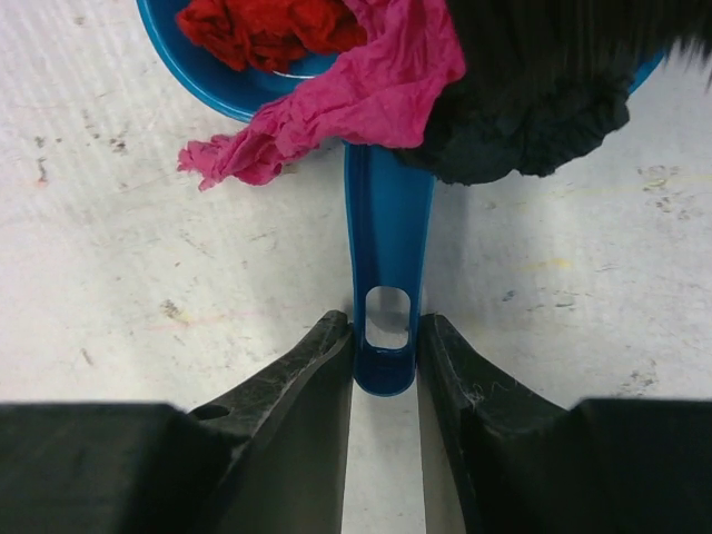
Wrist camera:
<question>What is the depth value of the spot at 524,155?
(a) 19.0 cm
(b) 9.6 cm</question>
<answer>(b) 9.6 cm</answer>
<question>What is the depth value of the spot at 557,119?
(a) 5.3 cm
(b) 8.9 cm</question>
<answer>(b) 8.9 cm</answer>
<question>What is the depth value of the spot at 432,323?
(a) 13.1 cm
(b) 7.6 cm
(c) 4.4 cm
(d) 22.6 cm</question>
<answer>(a) 13.1 cm</answer>
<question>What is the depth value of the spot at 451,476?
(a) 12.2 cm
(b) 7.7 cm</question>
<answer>(b) 7.7 cm</answer>
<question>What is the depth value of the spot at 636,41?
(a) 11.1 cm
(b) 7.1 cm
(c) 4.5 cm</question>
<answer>(b) 7.1 cm</answer>
